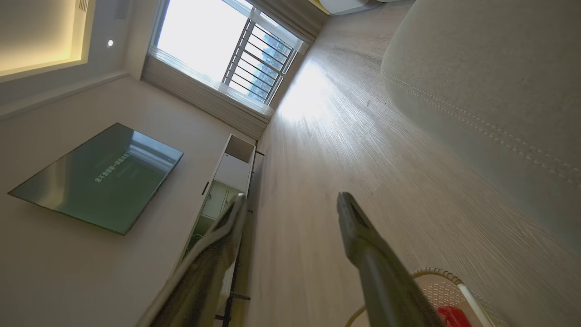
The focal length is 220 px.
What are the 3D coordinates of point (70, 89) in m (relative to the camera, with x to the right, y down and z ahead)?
(-2.378, -0.807, 2.355)

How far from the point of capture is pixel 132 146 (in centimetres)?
207.8

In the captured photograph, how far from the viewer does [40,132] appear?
1810 millimetres

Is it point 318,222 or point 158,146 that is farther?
point 158,146

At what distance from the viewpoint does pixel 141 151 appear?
2090 millimetres

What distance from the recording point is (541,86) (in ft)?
0.53

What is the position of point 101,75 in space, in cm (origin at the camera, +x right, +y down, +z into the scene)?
(-246.7, -115.9, 288.1)

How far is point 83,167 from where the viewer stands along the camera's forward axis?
1.67 meters

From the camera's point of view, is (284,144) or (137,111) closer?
(284,144)

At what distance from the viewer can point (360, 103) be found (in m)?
1.18

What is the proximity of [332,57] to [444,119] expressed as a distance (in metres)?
1.93

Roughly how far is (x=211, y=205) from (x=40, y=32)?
2403 mm

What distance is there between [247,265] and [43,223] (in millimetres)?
1316

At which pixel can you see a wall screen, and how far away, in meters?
(97, 176), 1.665 meters

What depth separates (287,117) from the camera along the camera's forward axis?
2579 millimetres

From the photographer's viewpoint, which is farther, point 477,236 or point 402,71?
point 477,236

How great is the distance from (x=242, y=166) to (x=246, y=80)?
1.84 meters

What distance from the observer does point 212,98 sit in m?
3.43
